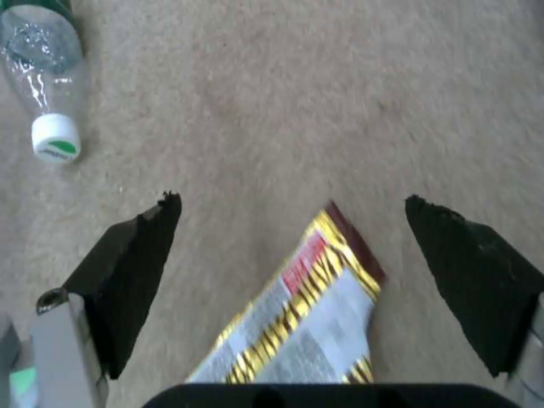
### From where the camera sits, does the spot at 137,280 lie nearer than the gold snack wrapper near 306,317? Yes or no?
yes

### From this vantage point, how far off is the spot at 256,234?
189 millimetres

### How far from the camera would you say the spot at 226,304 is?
183 millimetres

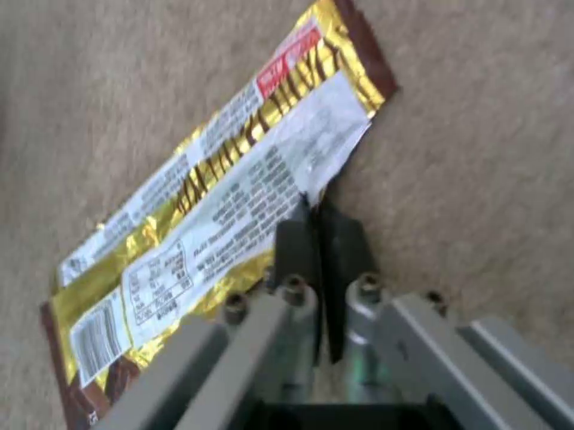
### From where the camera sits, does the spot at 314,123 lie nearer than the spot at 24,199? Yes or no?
yes

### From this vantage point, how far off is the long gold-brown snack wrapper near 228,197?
140 millimetres

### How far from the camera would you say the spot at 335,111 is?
126 millimetres

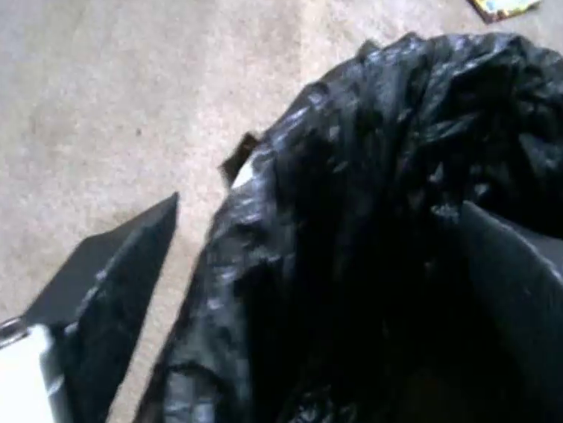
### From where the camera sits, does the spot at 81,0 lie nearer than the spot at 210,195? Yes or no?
no

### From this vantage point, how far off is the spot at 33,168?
397 millimetres

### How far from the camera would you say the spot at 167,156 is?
436 millimetres

